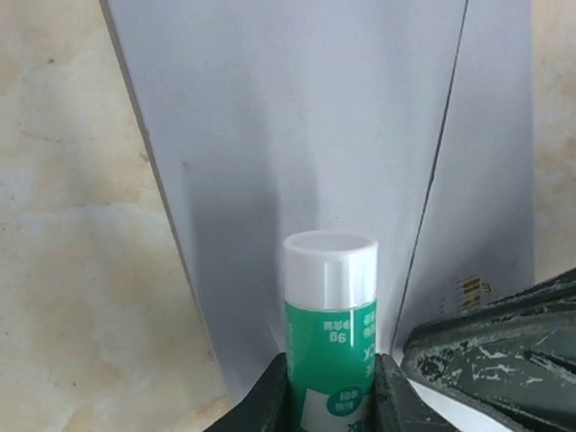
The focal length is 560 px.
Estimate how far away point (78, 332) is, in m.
0.124
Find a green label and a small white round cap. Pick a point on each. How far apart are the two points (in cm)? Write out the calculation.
Green label: pixel (330, 336), depth ≈ 11.2 cm
Small white round cap: pixel (330, 258), depth ≈ 10.7 cm
Difference in the image plane ≈ 1.5 cm
Depth difference = 11.2 − 10.7 = 0.5 cm
Distance = √(difference in the image plane² + depth difference²) = √(1.5² + 0.5²) = 1.6 cm
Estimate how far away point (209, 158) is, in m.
0.126
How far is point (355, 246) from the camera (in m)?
0.111
